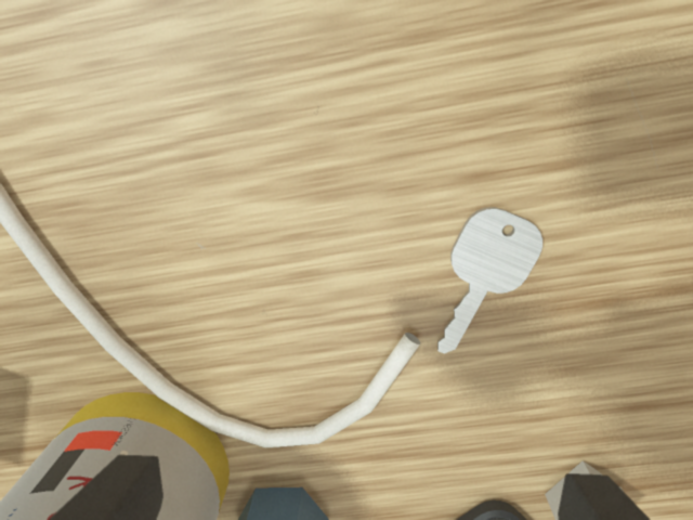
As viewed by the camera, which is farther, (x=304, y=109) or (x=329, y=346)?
(x=329, y=346)

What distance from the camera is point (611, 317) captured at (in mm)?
181

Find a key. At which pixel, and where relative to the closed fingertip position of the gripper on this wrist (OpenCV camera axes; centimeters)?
(489, 263), offset (4.4, -3.4, 8.8)

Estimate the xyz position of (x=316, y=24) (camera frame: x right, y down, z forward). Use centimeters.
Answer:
(-0.9, -6.7, 15.4)

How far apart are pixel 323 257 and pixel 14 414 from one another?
13.5cm

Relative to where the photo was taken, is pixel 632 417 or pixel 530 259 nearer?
pixel 530 259

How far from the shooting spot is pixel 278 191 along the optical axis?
0.561 ft

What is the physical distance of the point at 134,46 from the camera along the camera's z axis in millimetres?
158

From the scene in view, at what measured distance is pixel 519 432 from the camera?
0.197 metres

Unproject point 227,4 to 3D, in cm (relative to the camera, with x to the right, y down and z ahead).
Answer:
(-3.4, -7.3, 15.3)

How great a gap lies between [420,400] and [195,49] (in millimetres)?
138

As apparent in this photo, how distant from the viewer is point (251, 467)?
8.19 inches

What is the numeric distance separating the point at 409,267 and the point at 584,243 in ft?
0.183

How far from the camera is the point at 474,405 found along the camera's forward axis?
19.4cm

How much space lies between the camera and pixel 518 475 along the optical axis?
20.4 centimetres

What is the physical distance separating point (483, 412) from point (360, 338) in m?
0.053

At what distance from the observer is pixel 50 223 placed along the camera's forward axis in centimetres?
17.8
